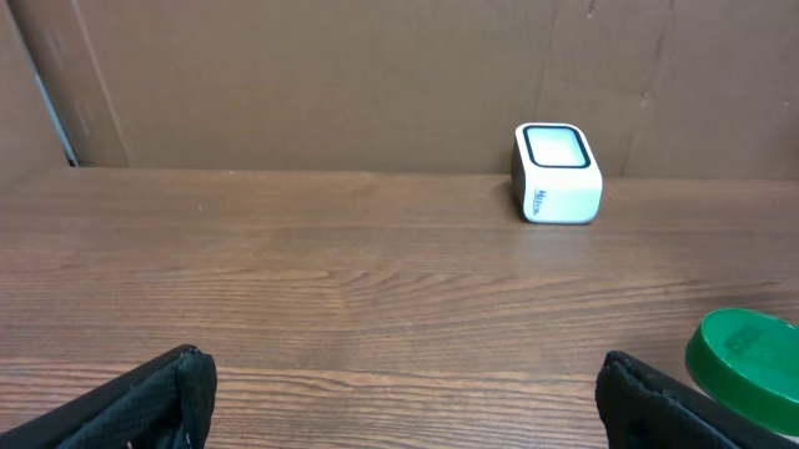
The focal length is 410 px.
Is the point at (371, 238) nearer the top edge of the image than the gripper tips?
Yes.
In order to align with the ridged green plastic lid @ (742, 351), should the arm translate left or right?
Right, no doubt.
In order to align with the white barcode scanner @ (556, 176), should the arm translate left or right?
Right, no doubt.
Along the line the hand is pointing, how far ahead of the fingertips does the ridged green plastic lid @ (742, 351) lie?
The ridged green plastic lid @ (742, 351): 3.6 in.
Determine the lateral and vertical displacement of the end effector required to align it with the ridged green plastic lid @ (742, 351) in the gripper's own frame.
It's 7.2 in to the right and 3.2 in down.
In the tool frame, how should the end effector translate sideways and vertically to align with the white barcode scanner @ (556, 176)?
The alignment correction needed for the white barcode scanner @ (556, 176) in the tool frame is 7.1 in to the right and 3.3 in down.
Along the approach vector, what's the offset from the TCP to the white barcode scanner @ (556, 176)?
Roughly 14.9 in.
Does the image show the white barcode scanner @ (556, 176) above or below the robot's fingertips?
The white barcode scanner @ (556, 176) appears above the robot's fingertips in the image.
